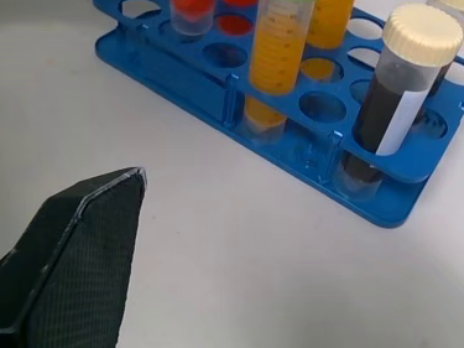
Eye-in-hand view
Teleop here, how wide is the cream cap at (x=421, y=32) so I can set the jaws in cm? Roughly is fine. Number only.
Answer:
3
